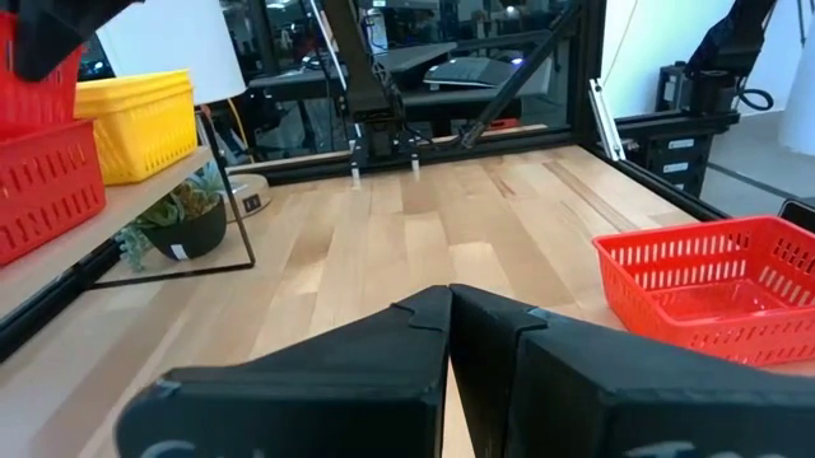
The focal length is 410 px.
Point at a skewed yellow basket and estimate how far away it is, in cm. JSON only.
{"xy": [136, 107], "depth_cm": 30.8}
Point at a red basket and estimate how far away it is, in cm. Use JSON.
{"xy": [52, 188], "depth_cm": 23.8}
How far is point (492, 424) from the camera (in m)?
0.075
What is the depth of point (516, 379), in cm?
6.3
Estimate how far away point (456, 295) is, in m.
0.089
